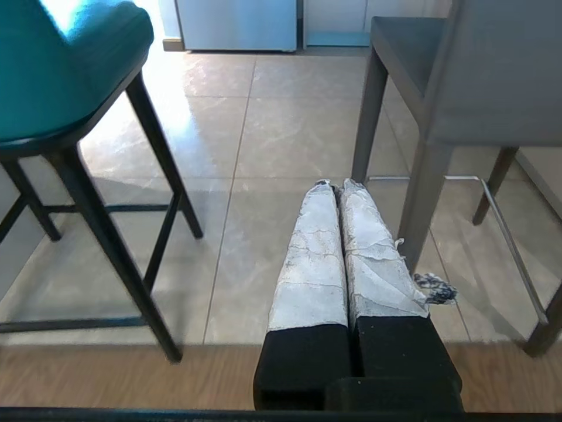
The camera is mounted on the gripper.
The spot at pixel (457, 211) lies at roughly 44.4 in from the camera.
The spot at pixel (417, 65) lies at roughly 21.9 in from the camera.
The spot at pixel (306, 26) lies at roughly 80.4 in from the camera.
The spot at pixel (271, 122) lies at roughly 60.5 in from the camera.
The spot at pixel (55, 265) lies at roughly 39.5 in from the camera.
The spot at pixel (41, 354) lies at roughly 32.6 in from the camera.
